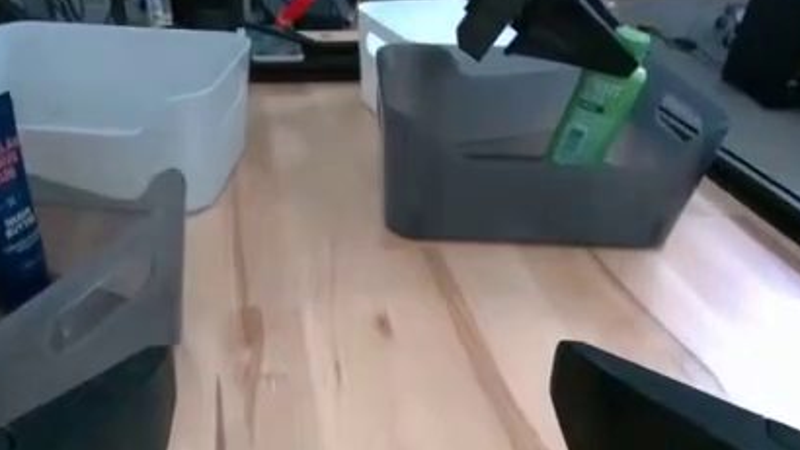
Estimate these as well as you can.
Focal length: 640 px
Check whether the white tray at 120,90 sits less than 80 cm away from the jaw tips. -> Yes
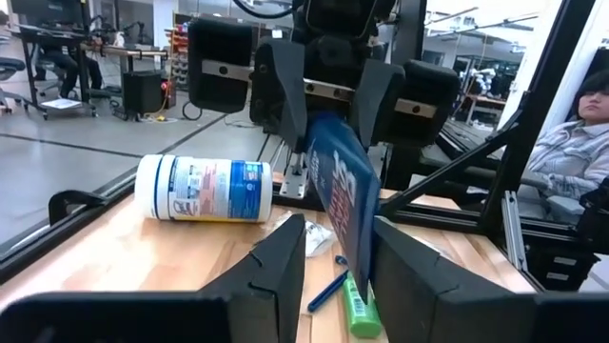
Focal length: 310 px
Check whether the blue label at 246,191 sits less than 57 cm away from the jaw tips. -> Yes
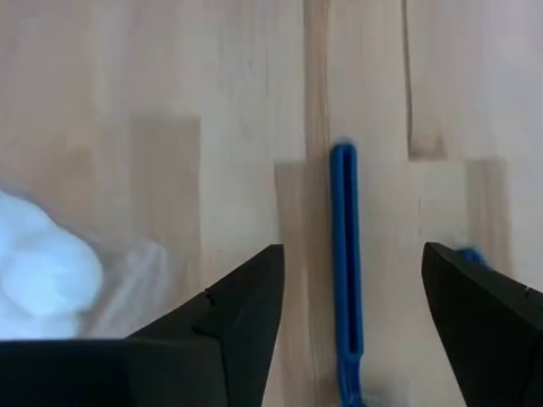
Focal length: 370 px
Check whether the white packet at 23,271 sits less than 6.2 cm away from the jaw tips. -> No
